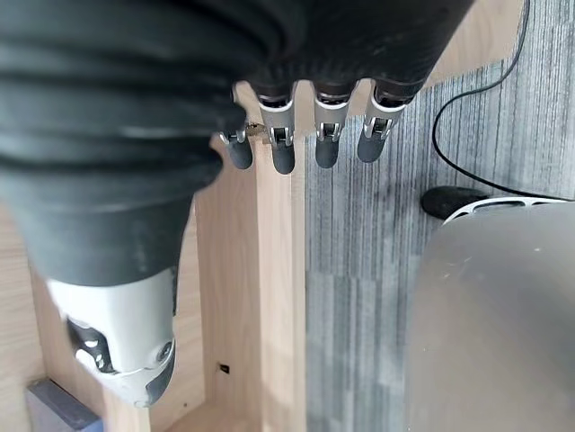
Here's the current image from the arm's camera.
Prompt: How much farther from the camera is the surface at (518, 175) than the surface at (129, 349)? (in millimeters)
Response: 434mm

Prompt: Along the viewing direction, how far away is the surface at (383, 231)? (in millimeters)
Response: 637mm

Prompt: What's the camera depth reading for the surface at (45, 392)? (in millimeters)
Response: 542mm

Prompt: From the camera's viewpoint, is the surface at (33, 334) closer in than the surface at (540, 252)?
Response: No

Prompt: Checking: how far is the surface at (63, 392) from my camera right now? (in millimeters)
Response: 538mm

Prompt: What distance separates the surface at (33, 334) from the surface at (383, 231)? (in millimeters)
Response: 746mm

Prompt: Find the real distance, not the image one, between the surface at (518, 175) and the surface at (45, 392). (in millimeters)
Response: 962mm

